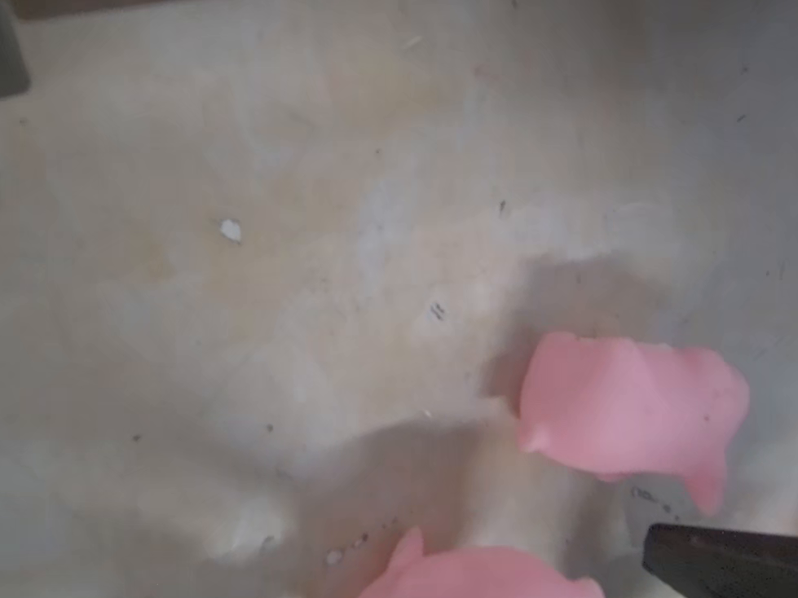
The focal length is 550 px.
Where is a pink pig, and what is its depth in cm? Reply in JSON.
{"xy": [624, 406], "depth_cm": 10.0}
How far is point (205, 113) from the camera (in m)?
0.092
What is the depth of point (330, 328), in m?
0.105
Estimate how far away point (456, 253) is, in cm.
11.3
